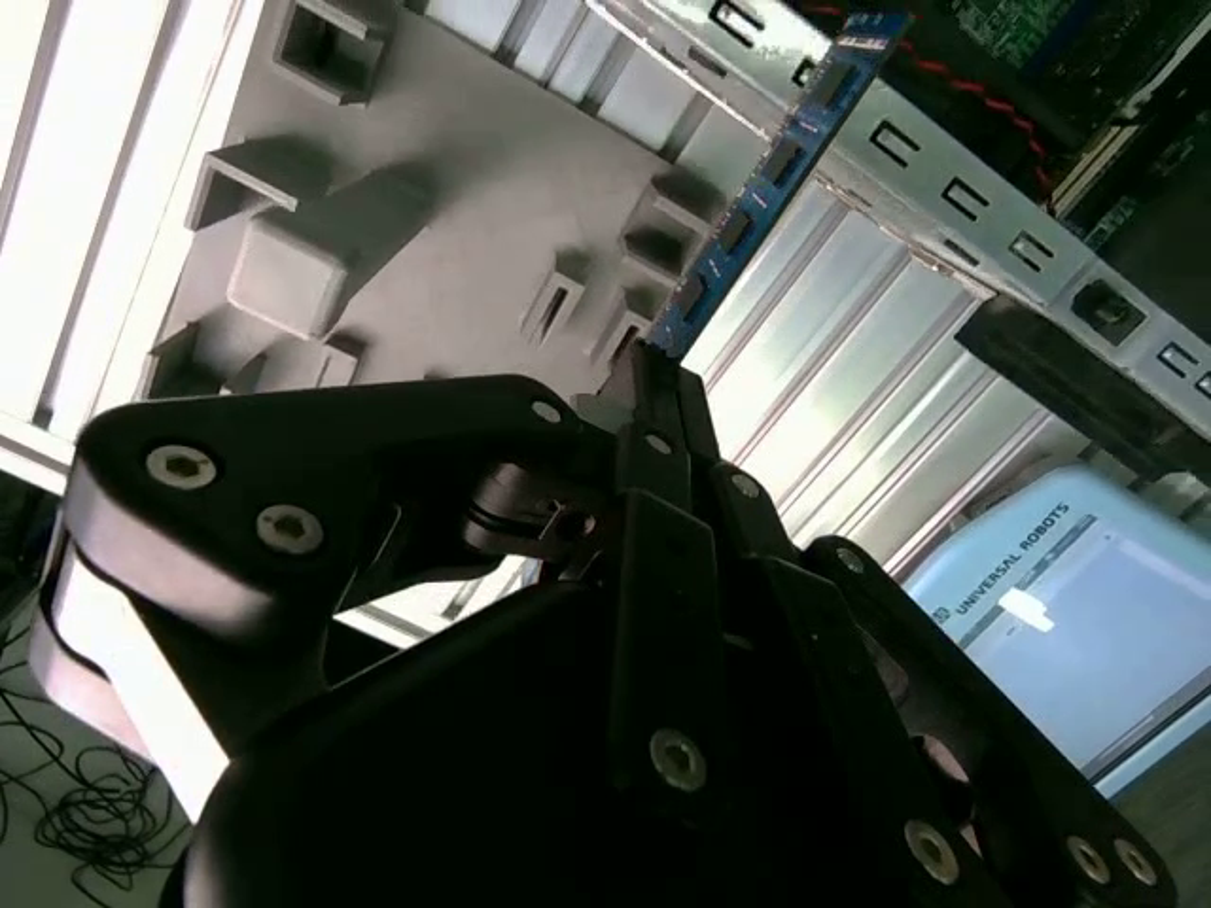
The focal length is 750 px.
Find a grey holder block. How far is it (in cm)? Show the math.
Pixel: (284, 171)
Edge pixels: (195, 191), (328, 164)
Apparent size = sqrt((328 - 195)^2 + (191 - 164)^2) = 136 px
Physical size ≈ 5.7 cm
Depth = focal length * physical size / apparent size = 750 * 5.7 / 136 = 31.4 cm
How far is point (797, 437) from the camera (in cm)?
39.1
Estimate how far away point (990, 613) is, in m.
0.406
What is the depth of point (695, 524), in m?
0.099
